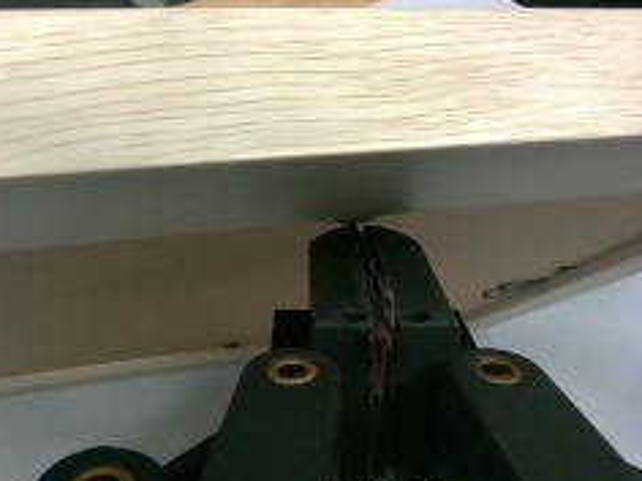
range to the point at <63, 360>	22.1cm
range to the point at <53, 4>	162.2cm
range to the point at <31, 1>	161.6cm
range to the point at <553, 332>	28.3cm
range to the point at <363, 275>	9.2cm
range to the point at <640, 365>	27.6cm
